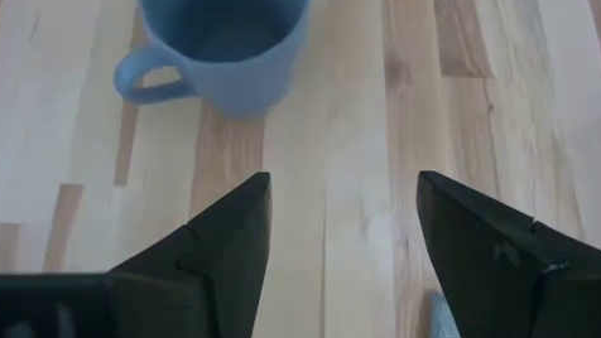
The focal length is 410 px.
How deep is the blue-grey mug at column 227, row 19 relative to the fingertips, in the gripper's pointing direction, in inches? Roughly 7.8 in ahead of the tips.
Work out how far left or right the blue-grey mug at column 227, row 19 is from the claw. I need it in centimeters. Approximately 6.6 cm to the left.
